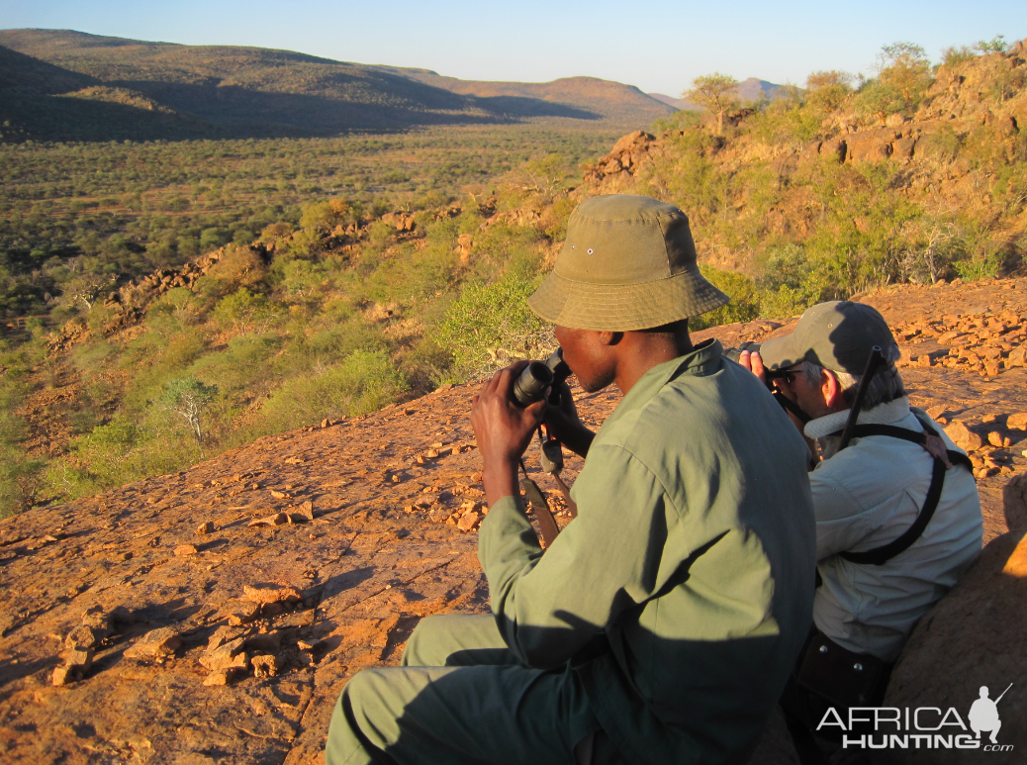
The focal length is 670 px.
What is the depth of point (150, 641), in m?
2.39
